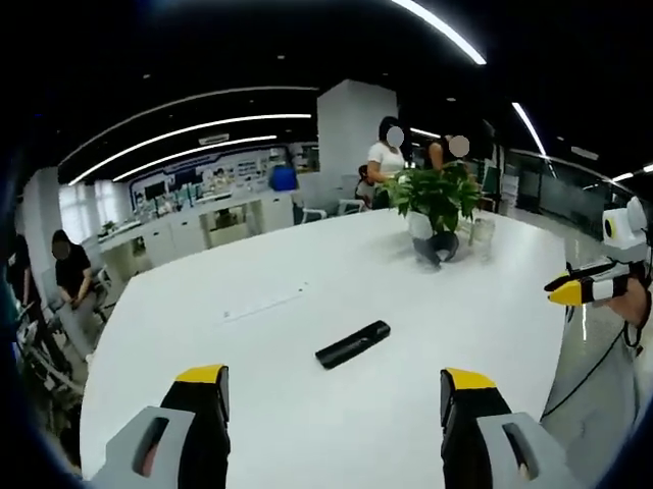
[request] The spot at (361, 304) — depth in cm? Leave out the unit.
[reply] 48.1
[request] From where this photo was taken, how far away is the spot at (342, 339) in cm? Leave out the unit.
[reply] 37.6
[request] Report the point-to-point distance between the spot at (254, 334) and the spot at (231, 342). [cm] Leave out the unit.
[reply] 5.4
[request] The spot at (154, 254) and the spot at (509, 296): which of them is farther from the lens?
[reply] spot at (154, 254)
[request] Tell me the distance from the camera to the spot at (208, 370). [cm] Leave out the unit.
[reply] 8.6
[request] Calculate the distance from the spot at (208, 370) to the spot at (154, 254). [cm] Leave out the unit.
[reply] 254.6
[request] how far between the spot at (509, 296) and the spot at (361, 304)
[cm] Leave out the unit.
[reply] 40.5
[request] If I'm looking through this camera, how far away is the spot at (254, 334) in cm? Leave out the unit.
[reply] 40.3
